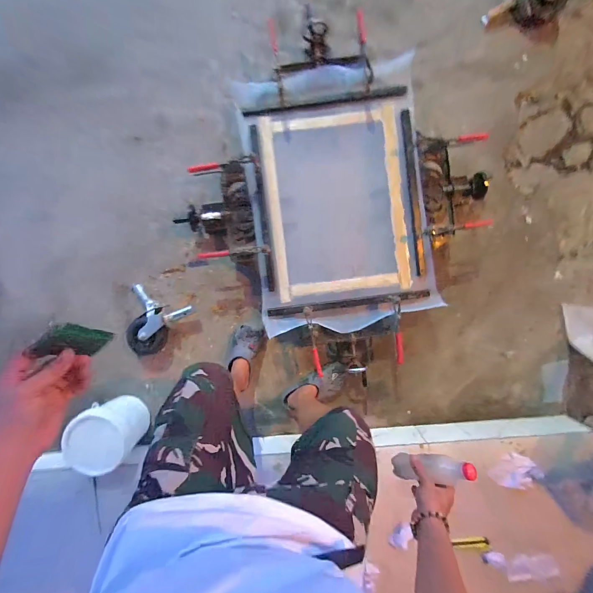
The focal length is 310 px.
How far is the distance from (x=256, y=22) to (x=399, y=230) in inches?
37.28

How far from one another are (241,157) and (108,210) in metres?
0.697

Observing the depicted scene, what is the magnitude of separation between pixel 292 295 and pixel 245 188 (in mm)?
439

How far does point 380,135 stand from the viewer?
44.37 inches

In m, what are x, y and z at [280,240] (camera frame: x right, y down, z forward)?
(-0.060, -0.215, 1.171)

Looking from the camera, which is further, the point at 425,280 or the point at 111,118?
the point at 111,118

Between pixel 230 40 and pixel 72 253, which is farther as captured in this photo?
pixel 72 253

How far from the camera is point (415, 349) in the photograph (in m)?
1.296

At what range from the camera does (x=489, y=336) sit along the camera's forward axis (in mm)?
1236

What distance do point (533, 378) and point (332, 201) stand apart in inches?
42.58

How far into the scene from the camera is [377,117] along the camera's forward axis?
1.124 meters

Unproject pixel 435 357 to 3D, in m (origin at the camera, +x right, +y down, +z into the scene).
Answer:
(0.580, 0.254, 1.280)

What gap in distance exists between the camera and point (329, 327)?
1.150 metres

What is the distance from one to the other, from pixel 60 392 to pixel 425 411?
1.293 m

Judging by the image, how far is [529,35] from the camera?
120.5 centimetres

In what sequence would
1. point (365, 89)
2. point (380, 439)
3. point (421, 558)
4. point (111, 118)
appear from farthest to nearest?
point (111, 118) → point (380, 439) → point (365, 89) → point (421, 558)

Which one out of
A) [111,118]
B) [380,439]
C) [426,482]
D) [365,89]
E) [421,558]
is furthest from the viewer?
[111,118]

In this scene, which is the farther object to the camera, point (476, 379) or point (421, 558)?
point (476, 379)

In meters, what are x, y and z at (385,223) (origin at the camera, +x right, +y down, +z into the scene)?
(0.354, -0.291, 1.217)

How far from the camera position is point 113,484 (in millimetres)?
1173

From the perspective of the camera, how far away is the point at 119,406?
3.945ft

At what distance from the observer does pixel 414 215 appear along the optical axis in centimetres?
114.4

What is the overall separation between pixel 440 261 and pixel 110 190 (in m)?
1.481
